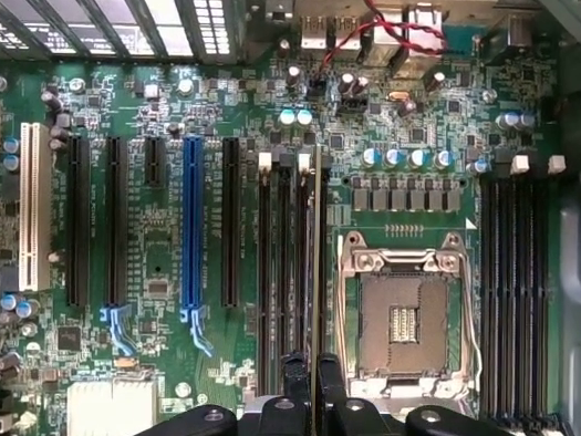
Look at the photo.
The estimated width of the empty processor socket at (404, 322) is 1.9 in.
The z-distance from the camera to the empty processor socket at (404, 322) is 9.5 in.
